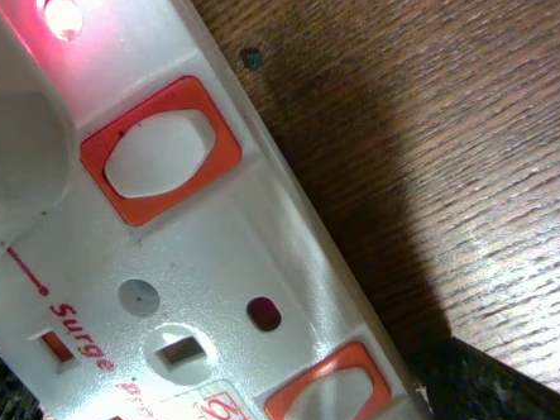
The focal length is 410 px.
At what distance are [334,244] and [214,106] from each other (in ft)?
0.125

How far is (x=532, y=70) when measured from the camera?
7.6cm

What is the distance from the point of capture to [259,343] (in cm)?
7.1

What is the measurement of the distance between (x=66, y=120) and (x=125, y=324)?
3.6 cm

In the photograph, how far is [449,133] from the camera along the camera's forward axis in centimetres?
8.0

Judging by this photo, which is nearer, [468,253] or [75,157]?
[75,157]

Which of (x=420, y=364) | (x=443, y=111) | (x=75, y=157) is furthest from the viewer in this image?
(x=420, y=364)

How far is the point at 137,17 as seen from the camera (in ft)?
0.179

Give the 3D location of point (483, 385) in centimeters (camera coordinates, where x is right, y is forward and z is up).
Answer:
(3.7, 8.0, -3.2)

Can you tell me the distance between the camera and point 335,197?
8.4 centimetres

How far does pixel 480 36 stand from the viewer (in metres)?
0.074

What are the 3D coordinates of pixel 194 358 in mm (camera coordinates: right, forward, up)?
(-15, 72, -26)

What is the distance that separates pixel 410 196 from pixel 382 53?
1.10 inches

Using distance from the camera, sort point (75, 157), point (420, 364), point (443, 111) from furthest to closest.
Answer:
point (420, 364), point (443, 111), point (75, 157)

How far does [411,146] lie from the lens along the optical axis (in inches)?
3.17

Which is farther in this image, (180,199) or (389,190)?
(389,190)

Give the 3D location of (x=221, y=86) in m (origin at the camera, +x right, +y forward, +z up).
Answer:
(-0.009, 0.061, 0.018)

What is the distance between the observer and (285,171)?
69mm

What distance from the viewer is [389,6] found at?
72mm

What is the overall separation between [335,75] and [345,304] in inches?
1.62

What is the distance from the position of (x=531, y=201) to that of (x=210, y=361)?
6.8cm
